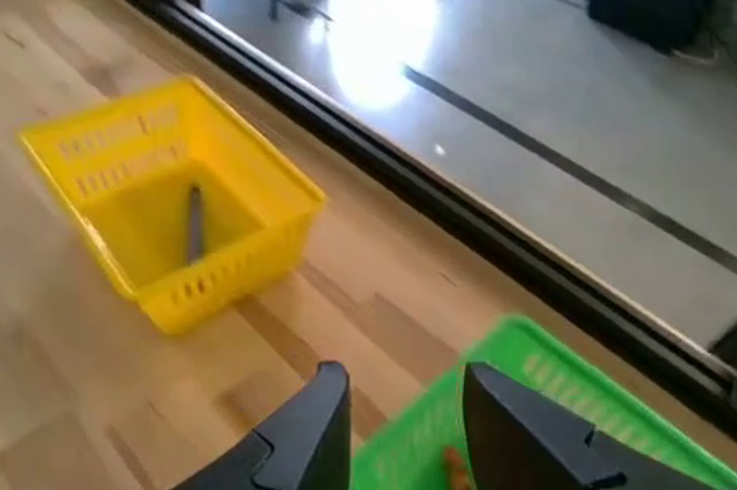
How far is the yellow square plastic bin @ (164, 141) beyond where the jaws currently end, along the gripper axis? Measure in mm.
272 mm.
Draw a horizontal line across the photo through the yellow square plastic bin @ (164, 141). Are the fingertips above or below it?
Below.
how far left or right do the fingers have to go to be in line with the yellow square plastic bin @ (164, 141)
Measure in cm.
Left by 14.6 cm.
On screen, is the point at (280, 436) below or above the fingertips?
Below.
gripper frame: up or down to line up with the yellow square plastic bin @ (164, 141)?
Up.
